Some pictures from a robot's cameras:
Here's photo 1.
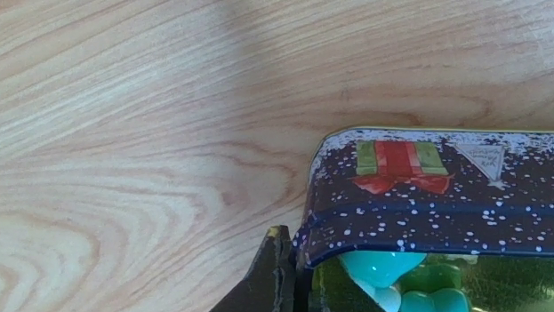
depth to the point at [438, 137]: 13.9 cm
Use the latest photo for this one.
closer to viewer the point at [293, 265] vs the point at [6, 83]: the point at [293, 265]
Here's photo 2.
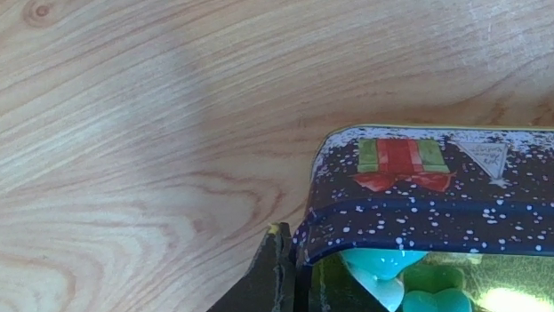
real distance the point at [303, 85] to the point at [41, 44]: 7.2 cm
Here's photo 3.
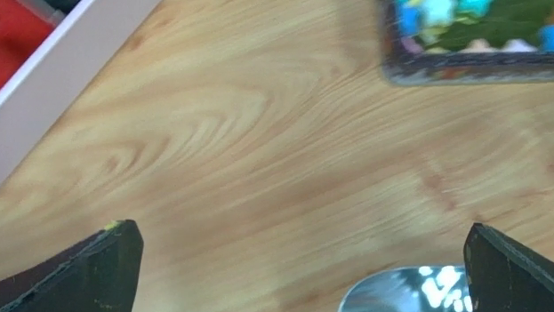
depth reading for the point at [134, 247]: 14.9 cm
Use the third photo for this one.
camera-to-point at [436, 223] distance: 35.3 cm
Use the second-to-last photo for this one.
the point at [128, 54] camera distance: 16.1 cm
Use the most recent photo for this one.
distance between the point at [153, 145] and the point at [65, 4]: 9.7 cm
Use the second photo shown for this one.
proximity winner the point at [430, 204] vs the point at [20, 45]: the point at [430, 204]
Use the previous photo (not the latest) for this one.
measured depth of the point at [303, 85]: 16.3 cm
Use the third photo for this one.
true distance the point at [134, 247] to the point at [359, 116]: 23.9 cm
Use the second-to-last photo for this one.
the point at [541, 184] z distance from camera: 11.0 cm
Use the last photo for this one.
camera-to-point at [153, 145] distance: 35.9 cm
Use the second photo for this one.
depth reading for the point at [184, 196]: 17.3 cm
